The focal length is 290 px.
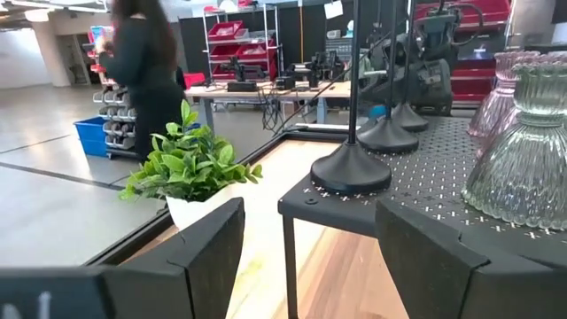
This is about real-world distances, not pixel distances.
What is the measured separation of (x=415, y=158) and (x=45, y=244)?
2252 mm

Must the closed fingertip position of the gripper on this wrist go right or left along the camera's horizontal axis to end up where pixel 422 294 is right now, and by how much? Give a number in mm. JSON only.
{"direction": "right", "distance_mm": 27}

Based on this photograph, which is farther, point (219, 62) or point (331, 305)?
point (219, 62)

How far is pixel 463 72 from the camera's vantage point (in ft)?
12.701

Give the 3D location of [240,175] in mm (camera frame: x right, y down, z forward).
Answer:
(-63, 19, 401)

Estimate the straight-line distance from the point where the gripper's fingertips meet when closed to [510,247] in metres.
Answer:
0.119

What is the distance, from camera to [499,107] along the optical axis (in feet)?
1.056

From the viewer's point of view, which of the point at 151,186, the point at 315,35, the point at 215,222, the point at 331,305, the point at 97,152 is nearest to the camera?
the point at 215,222

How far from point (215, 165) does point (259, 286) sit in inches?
5.96

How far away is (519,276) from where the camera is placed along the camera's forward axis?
49 mm

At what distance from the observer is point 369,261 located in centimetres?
34.3

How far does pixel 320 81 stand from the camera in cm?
244.6

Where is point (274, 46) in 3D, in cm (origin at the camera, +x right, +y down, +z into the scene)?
(-20.4, -202.6, 500.0)

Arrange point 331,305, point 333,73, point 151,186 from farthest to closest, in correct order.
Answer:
point 333,73 > point 151,186 > point 331,305

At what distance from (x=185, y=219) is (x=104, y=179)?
2.751m

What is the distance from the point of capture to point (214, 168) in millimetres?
361

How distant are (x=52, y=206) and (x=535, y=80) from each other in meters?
2.855

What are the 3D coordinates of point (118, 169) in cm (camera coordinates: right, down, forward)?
(-169.4, 7.2, 288.1)

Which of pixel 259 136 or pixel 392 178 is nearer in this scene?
pixel 392 178

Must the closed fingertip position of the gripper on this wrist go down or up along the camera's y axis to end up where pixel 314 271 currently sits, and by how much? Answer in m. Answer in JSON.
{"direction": "down", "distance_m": 0.107}

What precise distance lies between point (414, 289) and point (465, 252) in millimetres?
23

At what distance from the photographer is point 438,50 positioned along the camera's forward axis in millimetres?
509

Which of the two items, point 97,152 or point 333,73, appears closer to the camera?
point 333,73

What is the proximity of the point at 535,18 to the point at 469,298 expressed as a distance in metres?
4.739

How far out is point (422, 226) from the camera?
79 millimetres

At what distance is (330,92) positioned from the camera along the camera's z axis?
206.8 centimetres

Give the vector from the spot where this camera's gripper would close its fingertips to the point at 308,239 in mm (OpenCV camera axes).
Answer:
(21, 85, 276)
